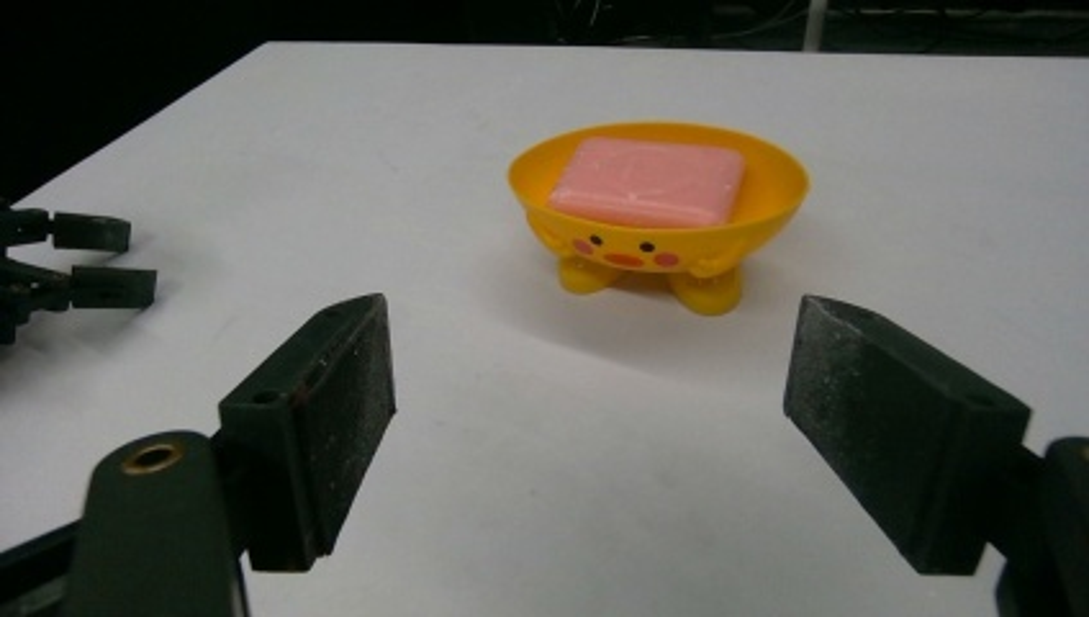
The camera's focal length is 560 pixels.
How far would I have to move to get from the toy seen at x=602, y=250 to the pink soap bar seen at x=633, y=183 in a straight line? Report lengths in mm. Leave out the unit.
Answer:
32
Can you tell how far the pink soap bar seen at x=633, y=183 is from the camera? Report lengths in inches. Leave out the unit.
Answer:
9.2
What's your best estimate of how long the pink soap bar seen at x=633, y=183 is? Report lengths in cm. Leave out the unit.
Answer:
7.2
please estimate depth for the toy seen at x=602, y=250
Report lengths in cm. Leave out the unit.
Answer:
22.9
